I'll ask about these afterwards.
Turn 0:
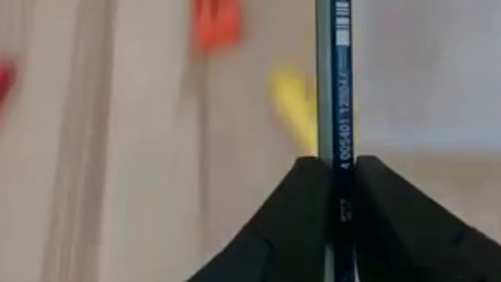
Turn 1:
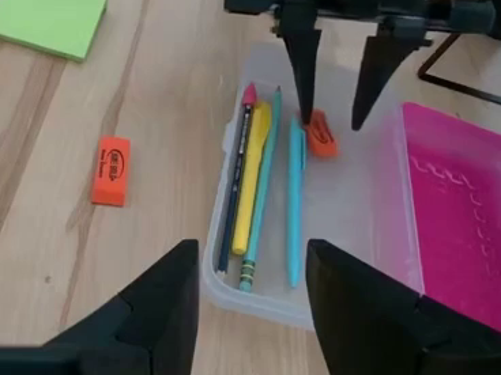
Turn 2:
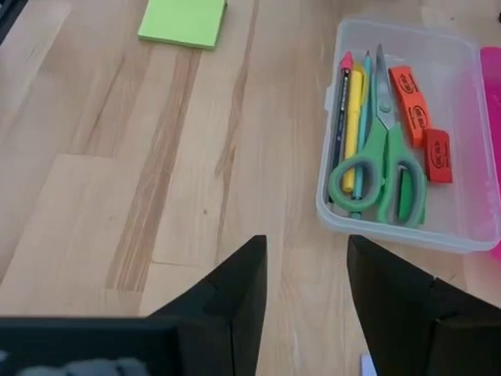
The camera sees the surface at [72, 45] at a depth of 0.337 m.
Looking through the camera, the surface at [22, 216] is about 0.261 m away.
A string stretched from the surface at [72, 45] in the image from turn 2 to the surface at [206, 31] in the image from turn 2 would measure 0.129 m.
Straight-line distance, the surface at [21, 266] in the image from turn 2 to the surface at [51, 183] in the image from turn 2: 0.065 m.
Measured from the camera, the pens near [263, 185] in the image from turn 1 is 0.314 m away.
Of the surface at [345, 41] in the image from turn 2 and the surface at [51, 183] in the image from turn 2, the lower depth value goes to the surface at [51, 183] in the image from turn 2.
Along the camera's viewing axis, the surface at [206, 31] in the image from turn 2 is 0.339 m out.
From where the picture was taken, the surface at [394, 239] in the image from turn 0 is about 0.074 m away.
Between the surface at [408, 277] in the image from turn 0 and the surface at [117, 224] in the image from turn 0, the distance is 0.192 m.
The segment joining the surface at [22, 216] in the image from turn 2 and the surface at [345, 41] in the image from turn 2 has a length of 0.328 m.
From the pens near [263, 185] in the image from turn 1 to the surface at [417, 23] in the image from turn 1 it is 0.144 m.
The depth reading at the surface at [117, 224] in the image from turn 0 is 0.245 m.
